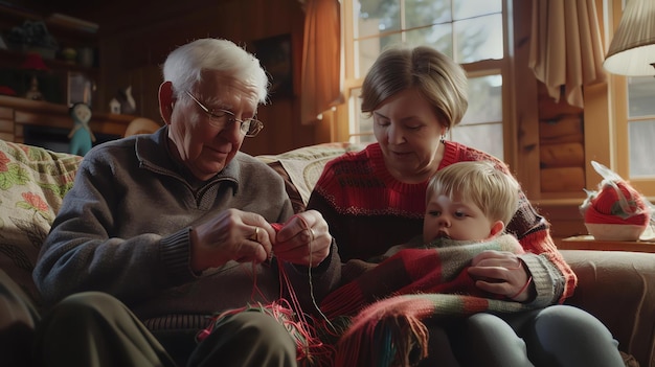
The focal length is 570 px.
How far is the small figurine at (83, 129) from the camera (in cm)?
387.9
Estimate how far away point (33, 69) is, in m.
4.582
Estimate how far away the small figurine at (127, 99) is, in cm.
481.6
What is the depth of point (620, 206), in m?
2.047
